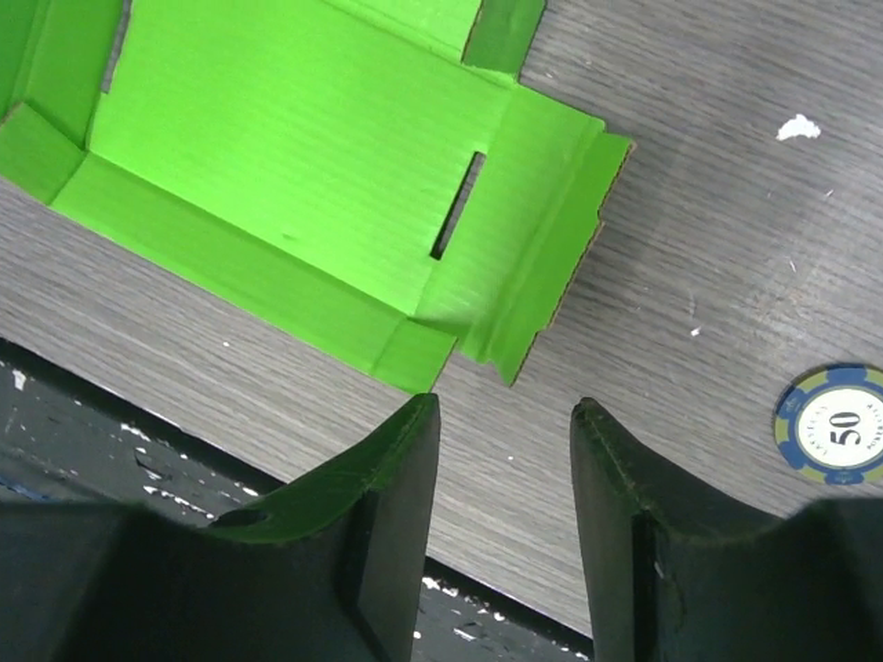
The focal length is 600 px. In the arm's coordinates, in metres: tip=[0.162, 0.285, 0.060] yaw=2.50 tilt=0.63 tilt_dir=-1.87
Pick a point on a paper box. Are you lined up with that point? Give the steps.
Paper box: at (273, 151)
Spot straight below the gripper: (540, 351)
Offset right in the picture ≈ -0.082 m
Offset up in the picture ≈ 0.063 m
Picture right, in the arm's axes = (cos(yaw), sin(yaw)) = (cos(2.50), sin(2.50)) = (-0.801, 0.598)
Picture up, in the arm's axes = (-sin(yaw), cos(yaw)) = (-0.598, -0.801)
Move = offset right × picture right + offset up × picture up = -0.082 × (-0.801, 0.598) + 0.063 × (-0.598, -0.801) = (0.028, -0.099) m
Target = tip + move = (0.162, 0.285) + (0.028, -0.099) = (0.190, 0.186) m
Distance to move = √(0.028² + (-0.099)²) = 0.103 m
Lined up (within 0.02 m)? 0.103 ≥ 0.02, so no
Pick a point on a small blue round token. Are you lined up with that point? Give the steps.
Small blue round token: at (847, 410)
Spot straight below the gripper: (540, 351)
Offset right in the picture ≈ 0.094 m
Offset up in the picture ≈ -0.011 m
Picture right, in the arm's axes = (cos(yaw), sin(yaw)) = (cos(2.50), sin(2.50)) = (-0.801, 0.598)
Picture up, in the arm's axes = (-sin(yaw), cos(yaw)) = (-0.598, -0.801)
Move = offset right × picture right + offset up × picture up = 0.094 × (-0.801, 0.598) + (-0.011) × (-0.598, -0.801) = (-0.069, 0.065) m
Target = tip + move = (0.162, 0.285) + (-0.069, 0.065) = (0.093, 0.350) m
Distance to move = √((-0.069)² + 0.065²) = 0.095 m
Lined up (within 0.02 m)? 0.095 ≥ 0.02, so no
